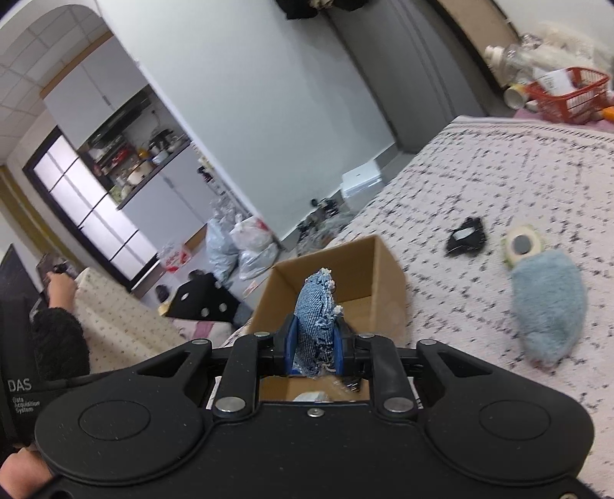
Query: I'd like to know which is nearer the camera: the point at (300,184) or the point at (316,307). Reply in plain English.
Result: The point at (316,307) is nearer the lens.
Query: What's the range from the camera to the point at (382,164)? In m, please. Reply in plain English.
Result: Depth: 1.617 m.
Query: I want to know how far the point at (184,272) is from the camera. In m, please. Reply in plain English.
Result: Looks like 2.169 m.
